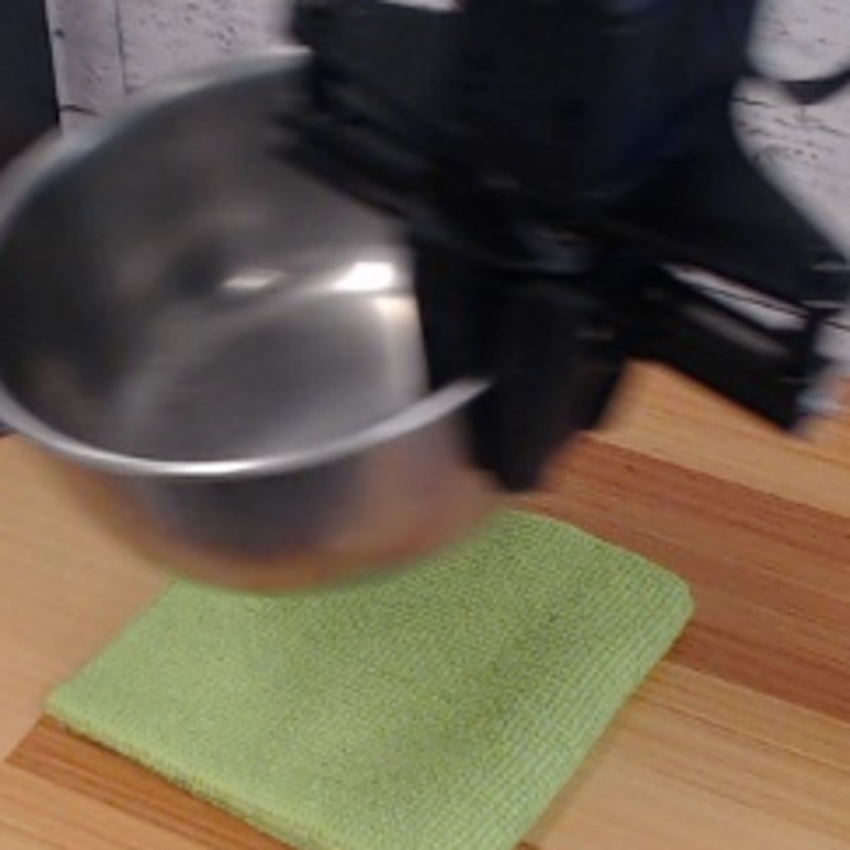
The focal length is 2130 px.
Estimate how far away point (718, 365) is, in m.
0.32
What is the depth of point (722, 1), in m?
0.31
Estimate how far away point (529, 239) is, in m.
0.33
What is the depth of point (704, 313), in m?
0.33
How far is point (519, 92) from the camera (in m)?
0.31
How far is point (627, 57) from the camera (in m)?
0.29
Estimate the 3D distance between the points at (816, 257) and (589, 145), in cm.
3.7
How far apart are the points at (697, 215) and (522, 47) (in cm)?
3.6
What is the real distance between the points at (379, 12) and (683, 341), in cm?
7.2
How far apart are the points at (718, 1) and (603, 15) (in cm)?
3.1
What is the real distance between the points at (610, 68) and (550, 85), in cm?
1.1
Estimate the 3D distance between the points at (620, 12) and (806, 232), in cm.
4.6
